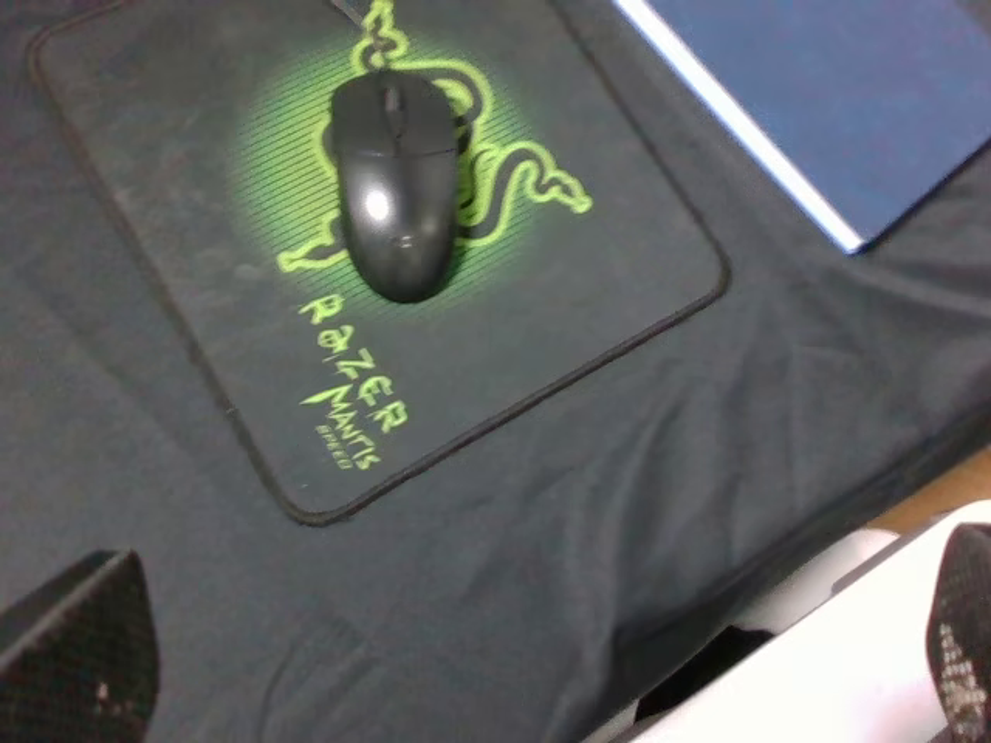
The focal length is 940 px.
> Please work out how wide the mouse is.
About 5.2 cm.
> What would the mouse measure tip to tip?
About 10.6 cm.
> Which one is closer up, the blue hardcover notebook or the mouse?
The mouse.
